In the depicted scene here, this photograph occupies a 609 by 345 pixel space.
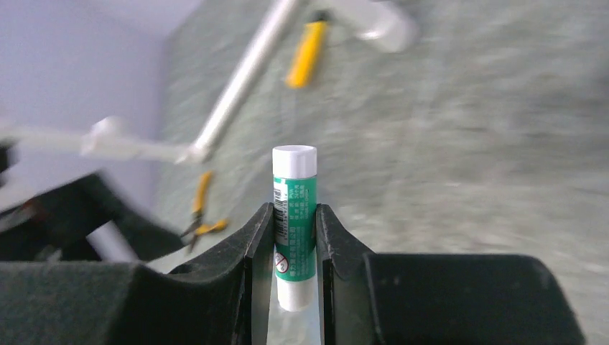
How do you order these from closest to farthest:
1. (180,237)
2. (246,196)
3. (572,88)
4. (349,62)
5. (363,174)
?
(572,88)
(180,237)
(363,174)
(349,62)
(246,196)

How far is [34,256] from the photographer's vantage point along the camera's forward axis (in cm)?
25.8

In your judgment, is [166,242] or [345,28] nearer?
[166,242]

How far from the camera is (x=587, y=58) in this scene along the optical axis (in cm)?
20.4

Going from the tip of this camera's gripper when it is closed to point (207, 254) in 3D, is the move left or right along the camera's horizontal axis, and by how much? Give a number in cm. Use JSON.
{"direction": "left", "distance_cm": 2.3}

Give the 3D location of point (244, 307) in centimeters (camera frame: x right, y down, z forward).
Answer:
(-1.7, 3.5, 7.9)

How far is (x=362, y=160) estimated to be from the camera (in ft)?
1.067

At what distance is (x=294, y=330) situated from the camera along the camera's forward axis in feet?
1.207

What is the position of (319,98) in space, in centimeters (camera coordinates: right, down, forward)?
(1.2, -8.8, 38.2)

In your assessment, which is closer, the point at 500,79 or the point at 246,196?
the point at 500,79

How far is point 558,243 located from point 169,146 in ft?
1.740

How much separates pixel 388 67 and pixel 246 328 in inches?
11.51

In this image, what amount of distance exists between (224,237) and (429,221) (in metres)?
0.343

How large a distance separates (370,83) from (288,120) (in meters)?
0.133

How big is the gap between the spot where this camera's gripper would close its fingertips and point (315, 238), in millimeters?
16

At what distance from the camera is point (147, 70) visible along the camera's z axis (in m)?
0.815

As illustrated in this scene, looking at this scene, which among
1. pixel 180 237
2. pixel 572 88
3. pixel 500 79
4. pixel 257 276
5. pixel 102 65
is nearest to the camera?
pixel 257 276

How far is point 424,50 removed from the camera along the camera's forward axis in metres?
0.288

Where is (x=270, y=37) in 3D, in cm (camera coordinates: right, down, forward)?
(-5.7, -19.3, 44.7)

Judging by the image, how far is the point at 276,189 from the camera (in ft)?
0.452

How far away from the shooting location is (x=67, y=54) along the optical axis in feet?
2.288

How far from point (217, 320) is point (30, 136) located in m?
0.506

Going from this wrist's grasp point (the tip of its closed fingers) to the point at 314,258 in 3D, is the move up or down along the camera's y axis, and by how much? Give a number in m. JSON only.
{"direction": "down", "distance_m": 0.022}

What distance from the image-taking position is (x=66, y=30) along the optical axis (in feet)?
2.304

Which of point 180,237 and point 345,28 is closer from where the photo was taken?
point 180,237

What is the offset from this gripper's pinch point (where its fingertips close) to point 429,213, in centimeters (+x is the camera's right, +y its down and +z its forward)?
(10.9, 1.7, 11.8)

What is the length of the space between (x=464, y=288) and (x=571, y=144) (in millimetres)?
235
